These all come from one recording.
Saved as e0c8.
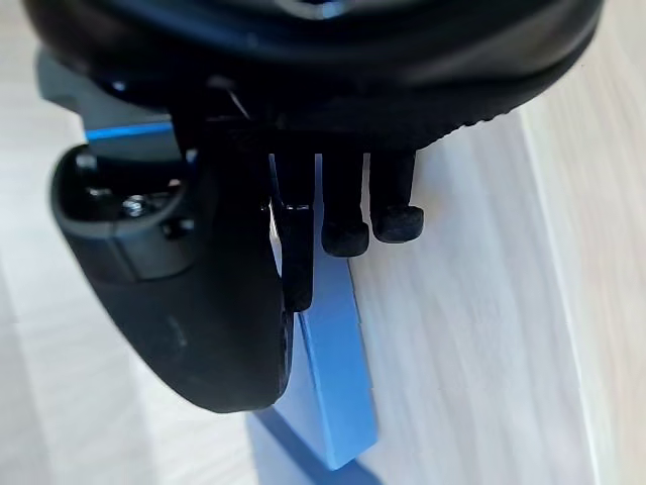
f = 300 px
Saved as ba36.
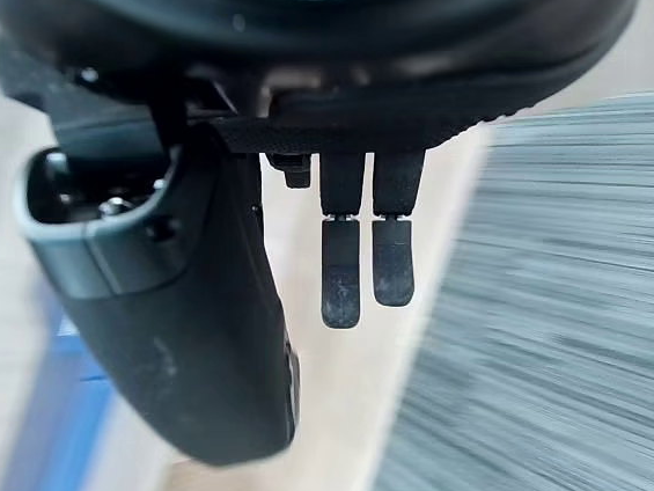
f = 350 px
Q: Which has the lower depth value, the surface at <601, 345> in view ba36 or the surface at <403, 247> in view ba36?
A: the surface at <403, 247> in view ba36
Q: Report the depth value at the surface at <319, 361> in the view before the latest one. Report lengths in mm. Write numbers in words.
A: one hundred fifty millimetres
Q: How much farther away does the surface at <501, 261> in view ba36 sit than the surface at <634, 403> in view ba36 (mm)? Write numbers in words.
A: one hundred forty-eight millimetres
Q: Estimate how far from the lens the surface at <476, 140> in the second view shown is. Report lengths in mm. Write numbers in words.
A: six hundred eighty-three millimetres
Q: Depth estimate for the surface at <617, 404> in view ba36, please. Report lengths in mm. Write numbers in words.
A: four hundred fifty-eight millimetres
